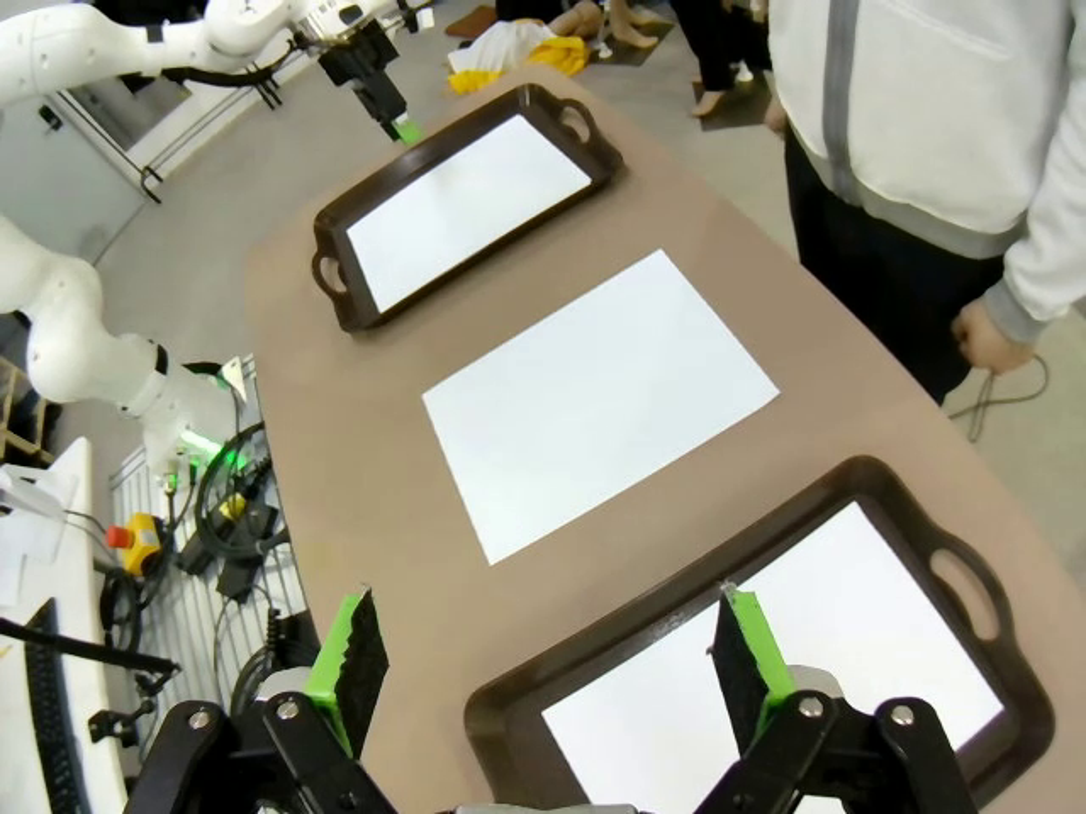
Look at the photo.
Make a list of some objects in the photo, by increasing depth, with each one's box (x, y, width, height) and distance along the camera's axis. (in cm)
1. white paper sheet: [543, 504, 458, 310], 41.7 cm
2. brown serving tray: [465, 456, 589, 353], 45.1 cm
3. white paper sheet: [424, 251, 353, 314], 56.4 cm
4. white paper sheet: [346, 115, 245, 197], 74.6 cm
5. brown serving tray: [312, 83, 311, 249], 76.0 cm
6. red emergency stop button: [105, 526, 29, 23], 81.7 cm
7. yellow cloth: [448, 20, 141, 73], 230.9 cm

